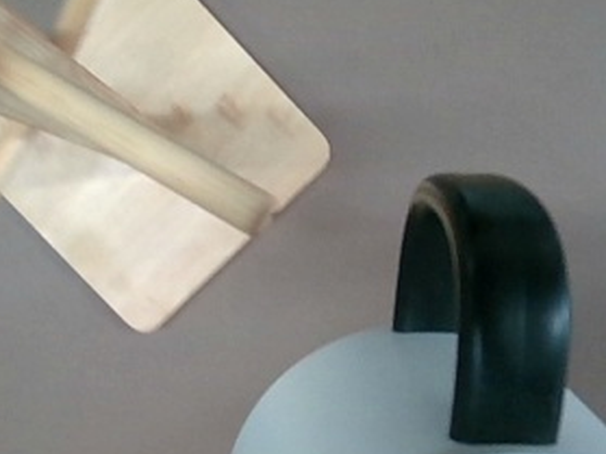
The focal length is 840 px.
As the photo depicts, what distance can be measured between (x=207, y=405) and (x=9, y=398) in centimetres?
12.4

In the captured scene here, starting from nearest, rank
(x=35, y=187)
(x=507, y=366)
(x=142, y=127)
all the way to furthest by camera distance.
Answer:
1. (x=507, y=366)
2. (x=142, y=127)
3. (x=35, y=187)

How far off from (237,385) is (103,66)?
20.5 centimetres

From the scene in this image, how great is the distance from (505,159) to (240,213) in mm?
314

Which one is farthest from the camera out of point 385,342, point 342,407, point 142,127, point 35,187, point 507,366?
point 35,187

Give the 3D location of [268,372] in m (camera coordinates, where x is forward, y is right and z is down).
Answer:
(0.511, -0.021, 0.090)

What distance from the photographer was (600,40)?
51.7 centimetres

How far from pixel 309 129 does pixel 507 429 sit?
0.39m

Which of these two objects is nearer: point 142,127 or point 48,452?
point 142,127

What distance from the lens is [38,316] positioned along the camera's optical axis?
50.8 cm

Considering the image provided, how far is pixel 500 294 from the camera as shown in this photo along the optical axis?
0.389ft

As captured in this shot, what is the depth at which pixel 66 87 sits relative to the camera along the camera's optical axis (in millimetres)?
213

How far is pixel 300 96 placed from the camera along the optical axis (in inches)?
20.18

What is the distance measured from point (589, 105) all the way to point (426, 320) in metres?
0.38

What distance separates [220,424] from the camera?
0.51 meters

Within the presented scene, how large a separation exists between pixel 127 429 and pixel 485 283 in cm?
42.9

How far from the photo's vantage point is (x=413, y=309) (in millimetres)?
177

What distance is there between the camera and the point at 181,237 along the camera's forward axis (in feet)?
1.64

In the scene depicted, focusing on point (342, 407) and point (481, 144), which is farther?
point (481, 144)

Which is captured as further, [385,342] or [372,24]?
[372,24]

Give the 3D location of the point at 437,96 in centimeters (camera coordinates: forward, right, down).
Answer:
(51.5, 7.9, -7.5)

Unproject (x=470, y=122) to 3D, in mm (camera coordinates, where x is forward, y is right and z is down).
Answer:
(515, 98, -60)

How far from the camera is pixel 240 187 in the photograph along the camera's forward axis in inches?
9.21
